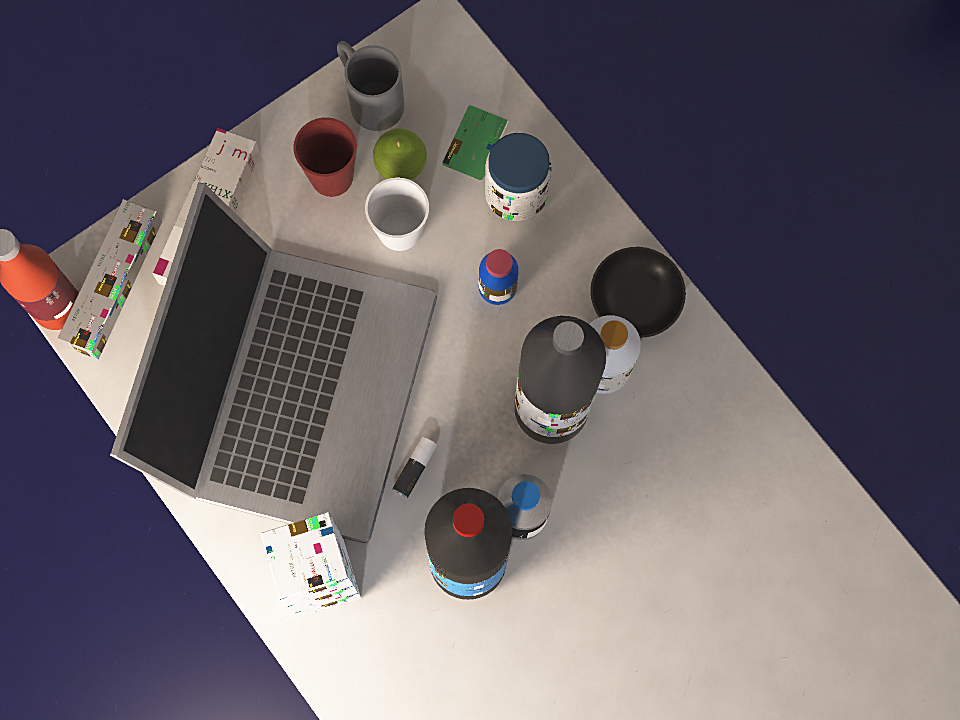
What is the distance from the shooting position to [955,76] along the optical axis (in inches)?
115.56

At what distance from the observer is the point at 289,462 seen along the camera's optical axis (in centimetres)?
179.2

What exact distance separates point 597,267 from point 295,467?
0.42 meters

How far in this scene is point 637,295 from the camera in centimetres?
185.6

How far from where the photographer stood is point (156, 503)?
271.5 cm

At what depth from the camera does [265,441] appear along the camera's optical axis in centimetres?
179.8

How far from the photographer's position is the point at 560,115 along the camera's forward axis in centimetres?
290.8

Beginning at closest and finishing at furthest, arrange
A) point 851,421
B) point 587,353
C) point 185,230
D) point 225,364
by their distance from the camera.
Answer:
point 587,353, point 185,230, point 225,364, point 851,421

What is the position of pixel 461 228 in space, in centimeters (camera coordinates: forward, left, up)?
(188.0, 2.2, 15.9)

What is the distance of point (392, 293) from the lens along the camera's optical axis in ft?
6.05

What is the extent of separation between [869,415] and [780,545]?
1.05 meters

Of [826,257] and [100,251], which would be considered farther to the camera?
[826,257]

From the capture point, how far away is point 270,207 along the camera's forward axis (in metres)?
1.88

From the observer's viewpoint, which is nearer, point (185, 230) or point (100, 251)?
point (185, 230)

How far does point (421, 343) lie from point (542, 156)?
260 mm

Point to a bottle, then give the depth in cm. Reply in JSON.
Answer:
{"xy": [498, 277], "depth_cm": 177.8}

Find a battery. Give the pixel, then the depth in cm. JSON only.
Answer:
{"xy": [414, 467], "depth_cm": 178.3}

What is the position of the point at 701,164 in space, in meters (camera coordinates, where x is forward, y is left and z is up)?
(2.885, -0.412, 0.363)

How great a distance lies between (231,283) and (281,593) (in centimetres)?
39.6
